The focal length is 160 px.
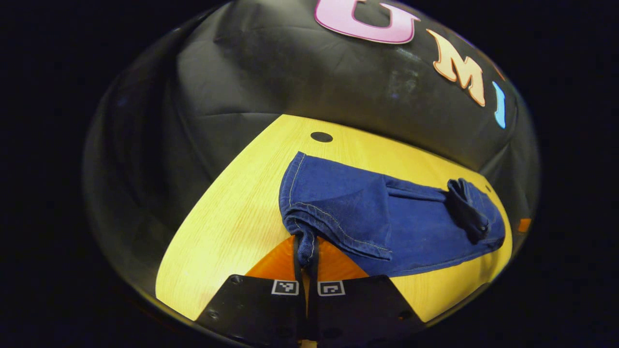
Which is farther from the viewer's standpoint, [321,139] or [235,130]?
[235,130]

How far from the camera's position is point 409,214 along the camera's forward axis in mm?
188

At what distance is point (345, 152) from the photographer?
29.4 centimetres

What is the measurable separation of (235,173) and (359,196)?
17.9 centimetres

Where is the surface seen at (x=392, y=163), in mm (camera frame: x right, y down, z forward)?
(180, -33, 297)

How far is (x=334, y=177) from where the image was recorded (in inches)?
8.91

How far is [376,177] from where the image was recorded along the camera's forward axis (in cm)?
23.6

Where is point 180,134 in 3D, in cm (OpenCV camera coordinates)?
(-42.1, -15.9, 35.8)

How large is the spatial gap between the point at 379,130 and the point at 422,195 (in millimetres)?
255

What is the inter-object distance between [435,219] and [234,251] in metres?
0.288

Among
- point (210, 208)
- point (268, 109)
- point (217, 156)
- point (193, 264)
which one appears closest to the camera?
point (193, 264)

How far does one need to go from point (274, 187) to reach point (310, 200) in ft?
0.169

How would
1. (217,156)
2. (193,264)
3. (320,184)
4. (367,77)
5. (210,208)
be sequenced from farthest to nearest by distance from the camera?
(217,156), (367,77), (320,184), (210,208), (193,264)

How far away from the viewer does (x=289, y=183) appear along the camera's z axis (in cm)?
20.2

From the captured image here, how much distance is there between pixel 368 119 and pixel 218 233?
426 millimetres

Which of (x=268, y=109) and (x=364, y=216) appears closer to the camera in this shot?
(x=364, y=216)

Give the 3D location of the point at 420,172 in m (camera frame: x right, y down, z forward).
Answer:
(0.264, -0.013, 0.294)

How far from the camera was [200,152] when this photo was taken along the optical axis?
45.7 centimetres

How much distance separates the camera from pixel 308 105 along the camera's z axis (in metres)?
0.368

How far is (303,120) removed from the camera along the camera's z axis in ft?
1.263

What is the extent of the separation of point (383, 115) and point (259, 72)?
1.154 feet

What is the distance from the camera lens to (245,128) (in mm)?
419

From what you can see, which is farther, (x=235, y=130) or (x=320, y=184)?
(x=235, y=130)
